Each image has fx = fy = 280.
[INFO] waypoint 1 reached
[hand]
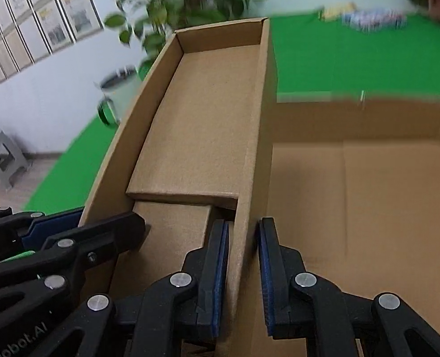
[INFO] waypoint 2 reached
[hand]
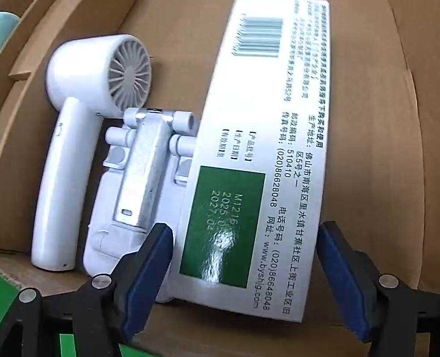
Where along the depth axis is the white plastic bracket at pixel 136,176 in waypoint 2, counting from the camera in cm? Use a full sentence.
From the look of it, the white plastic bracket at pixel 136,176 in waypoint 2 is 13.2 centimetres from the camera.

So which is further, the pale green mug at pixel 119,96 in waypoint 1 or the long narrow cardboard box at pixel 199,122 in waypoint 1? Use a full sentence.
Comparing the long narrow cardboard box at pixel 199,122 in waypoint 1 and the pale green mug at pixel 119,96 in waypoint 1, the more distant object is the pale green mug.

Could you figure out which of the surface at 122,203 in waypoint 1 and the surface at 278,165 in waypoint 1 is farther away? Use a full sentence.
Depth comparison of the surface at 122,203 in waypoint 1 and the surface at 278,165 in waypoint 1: the farther is the surface at 278,165 in waypoint 1.

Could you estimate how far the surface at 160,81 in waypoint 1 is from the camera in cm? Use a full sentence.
Seen from the camera, the surface at 160,81 in waypoint 1 lies at a depth of 18.6 centimetres.

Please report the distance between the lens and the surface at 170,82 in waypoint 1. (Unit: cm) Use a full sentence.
The surface at 170,82 in waypoint 1 lies at roughly 19.6 centimetres from the camera.

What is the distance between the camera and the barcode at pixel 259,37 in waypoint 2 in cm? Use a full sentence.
Seen from the camera, the barcode at pixel 259,37 in waypoint 2 lies at a depth of 13.0 centimetres.

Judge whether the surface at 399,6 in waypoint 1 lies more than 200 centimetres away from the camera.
no

